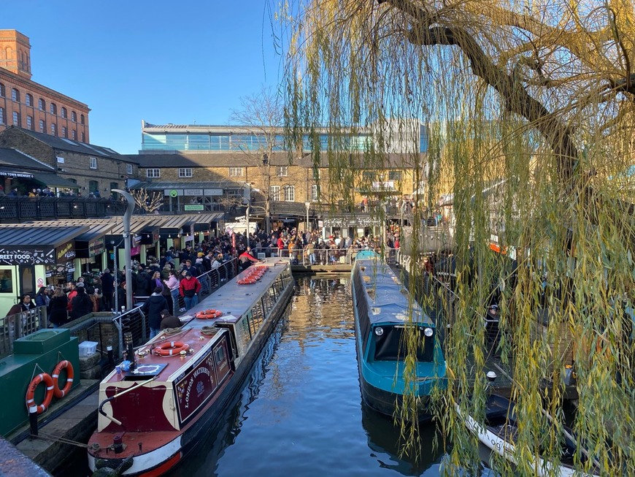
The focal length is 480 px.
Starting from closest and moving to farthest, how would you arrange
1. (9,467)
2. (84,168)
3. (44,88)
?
(9,467)
(84,168)
(44,88)

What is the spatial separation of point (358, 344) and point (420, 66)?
1067cm

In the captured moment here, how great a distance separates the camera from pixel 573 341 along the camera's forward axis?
3.41 meters

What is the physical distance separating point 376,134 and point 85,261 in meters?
15.7

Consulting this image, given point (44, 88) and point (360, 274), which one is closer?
point (360, 274)

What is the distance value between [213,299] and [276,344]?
2.60 metres

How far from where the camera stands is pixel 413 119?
14.7 feet

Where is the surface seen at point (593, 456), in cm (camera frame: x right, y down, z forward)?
(185, 147, 324)

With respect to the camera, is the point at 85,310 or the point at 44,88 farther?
the point at 44,88

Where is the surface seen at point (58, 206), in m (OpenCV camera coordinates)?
(-10.33, -1.28, 19.27)

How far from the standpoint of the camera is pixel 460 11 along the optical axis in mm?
4316

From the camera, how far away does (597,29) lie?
401cm

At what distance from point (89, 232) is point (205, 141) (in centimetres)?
4512

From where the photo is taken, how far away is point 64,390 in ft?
28.6

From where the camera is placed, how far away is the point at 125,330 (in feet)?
37.4

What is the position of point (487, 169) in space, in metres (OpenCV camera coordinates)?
(1.49, -0.60, 4.23)

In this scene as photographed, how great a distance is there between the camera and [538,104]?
3.98 metres

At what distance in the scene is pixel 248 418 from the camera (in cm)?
1031

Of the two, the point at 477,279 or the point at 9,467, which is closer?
the point at 9,467

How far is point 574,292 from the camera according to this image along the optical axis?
341 cm

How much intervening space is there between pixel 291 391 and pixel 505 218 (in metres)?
8.91

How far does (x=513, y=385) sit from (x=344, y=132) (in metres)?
2.65

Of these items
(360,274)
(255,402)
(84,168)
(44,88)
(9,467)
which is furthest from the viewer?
(44,88)
